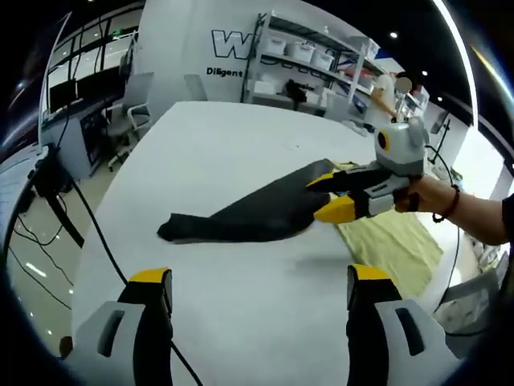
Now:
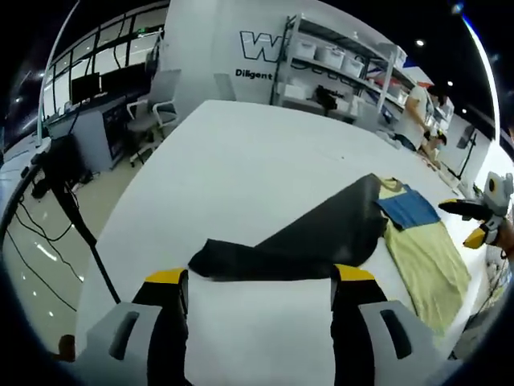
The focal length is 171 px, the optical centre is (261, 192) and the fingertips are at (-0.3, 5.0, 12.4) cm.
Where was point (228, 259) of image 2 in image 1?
[186, 226]
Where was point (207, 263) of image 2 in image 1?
[171, 230]
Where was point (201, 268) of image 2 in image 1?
[167, 235]
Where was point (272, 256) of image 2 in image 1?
[223, 224]
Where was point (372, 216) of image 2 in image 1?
[317, 193]
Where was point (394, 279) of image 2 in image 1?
[338, 245]
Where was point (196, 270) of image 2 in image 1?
[162, 237]
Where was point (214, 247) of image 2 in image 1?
[177, 219]
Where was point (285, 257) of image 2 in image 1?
[232, 224]
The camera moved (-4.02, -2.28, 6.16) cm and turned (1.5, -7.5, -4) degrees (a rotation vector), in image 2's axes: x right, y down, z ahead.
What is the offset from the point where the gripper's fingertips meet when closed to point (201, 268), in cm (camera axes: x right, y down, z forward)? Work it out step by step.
Match in image 1: (167, 235)
Lens distortion: too large to triangulate
Estimated depth ≈ 15.1 cm
Right of the camera ≈ -5.9 cm
Down from the camera ≈ 7.6 cm
Offset = (right, down, depth) - fingertips = (-5.9, 7.6, 15.1) - (-0.3, 5.0, 12.4) = (-5.6, 2.6, 2.7) cm
Between the fingers? no
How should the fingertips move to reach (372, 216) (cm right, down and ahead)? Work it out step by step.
Match in image 1: (317, 193)
Lens distortion: too large to triangulate
Estimated depth ≈ 25.3 cm
Right of the camera ≈ 19.7 cm
Down from the camera ≈ 4.2 cm
Offset = (right, down, depth) - fingertips = (19.7, 4.2, 25.3) - (-0.3, 5.0, 12.4) = (20.0, -0.8, 12.9) cm
Between the fingers? no
